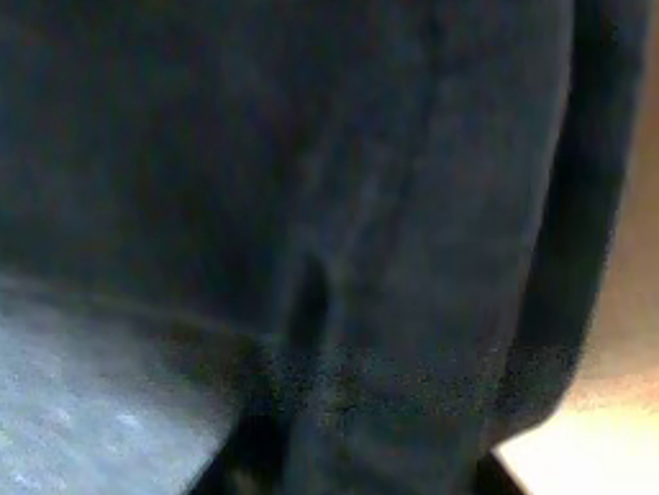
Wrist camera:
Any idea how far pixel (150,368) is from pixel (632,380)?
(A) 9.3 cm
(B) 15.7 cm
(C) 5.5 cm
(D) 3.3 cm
(C)
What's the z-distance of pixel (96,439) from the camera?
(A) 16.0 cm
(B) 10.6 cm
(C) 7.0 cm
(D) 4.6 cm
(B)
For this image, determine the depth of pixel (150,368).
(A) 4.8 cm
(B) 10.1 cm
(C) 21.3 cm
(B)
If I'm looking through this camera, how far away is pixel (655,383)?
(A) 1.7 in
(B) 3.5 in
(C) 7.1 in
(B)
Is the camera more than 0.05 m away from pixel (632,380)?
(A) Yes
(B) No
(A)
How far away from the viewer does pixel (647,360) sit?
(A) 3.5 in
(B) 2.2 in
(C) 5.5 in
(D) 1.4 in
(A)
